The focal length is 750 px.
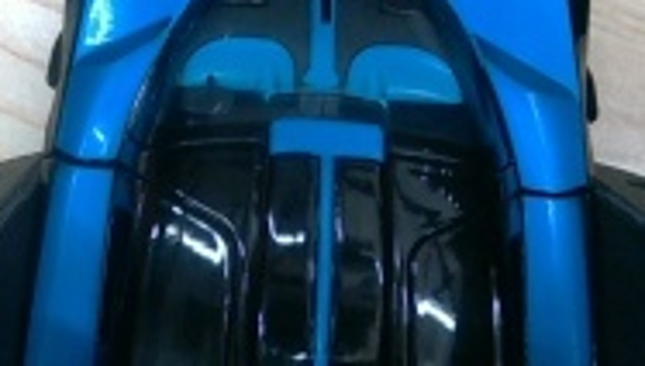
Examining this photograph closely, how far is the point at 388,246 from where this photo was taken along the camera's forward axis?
7.8cm

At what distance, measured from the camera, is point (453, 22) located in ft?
0.279

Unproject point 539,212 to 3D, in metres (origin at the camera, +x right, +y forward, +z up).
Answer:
(0.022, 0.081, -0.003)

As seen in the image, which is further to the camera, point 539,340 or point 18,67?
point 18,67

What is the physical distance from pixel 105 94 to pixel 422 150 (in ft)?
0.114

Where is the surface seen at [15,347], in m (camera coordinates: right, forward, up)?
(-0.031, 0.072, -0.016)

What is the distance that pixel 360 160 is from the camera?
0.079m

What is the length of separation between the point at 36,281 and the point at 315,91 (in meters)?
0.036

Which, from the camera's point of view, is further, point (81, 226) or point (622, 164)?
point (622, 164)

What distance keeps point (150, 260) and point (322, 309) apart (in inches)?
0.73

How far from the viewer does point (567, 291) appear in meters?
0.079

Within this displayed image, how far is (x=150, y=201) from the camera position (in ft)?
0.258

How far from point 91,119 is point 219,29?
0.057 feet

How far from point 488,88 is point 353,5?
17 mm

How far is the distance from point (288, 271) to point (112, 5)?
36 mm

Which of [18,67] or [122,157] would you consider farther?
[18,67]

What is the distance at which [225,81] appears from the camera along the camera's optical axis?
3.22 inches

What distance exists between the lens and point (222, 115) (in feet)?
0.264

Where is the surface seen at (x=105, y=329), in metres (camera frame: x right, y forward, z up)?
(-0.022, 0.074, -0.015)

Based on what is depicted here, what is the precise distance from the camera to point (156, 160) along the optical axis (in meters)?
0.080

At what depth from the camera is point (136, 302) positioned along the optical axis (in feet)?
0.250
